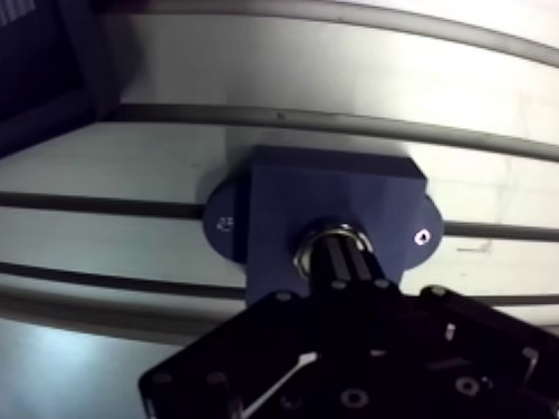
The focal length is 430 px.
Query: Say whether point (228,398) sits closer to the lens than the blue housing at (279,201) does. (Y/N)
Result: Y
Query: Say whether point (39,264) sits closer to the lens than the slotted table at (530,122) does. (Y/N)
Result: N
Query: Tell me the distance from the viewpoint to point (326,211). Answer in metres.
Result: About 0.180 metres.
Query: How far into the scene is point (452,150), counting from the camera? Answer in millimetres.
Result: Estimated at 194 millimetres.
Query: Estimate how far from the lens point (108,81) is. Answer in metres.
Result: I'd say 0.162 metres.
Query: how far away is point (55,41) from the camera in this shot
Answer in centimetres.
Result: Estimated at 15.9 centimetres.
